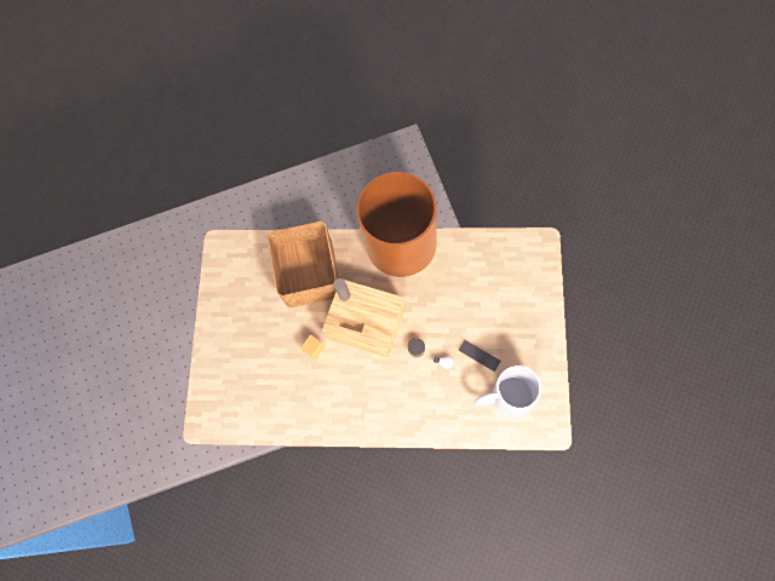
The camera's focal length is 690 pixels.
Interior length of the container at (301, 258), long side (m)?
0.121 meters
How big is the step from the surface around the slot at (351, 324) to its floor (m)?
0.021 meters
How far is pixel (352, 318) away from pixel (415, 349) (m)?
0.124 meters
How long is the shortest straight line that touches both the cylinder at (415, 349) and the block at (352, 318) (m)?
0.027 meters
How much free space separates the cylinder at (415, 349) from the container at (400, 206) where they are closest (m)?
0.123 meters
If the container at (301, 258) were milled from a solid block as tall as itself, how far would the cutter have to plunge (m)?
0.070 meters
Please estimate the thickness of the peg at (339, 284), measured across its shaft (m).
0.021 meters
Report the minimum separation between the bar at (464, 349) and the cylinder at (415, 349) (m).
0.059 meters
